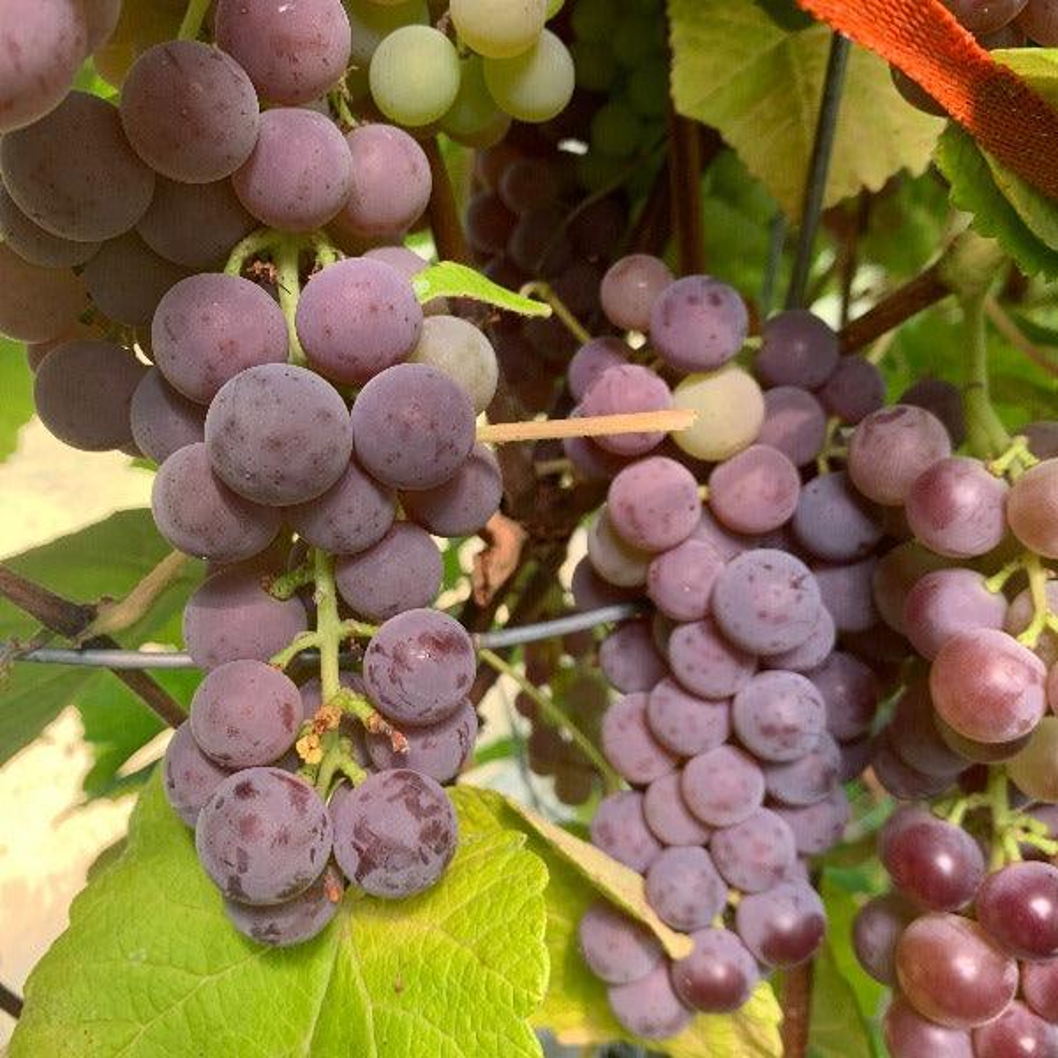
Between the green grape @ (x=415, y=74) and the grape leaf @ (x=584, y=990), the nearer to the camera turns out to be the green grape.
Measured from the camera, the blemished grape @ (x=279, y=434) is 22 centimetres away.
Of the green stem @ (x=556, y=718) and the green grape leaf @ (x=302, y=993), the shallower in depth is the green grape leaf.
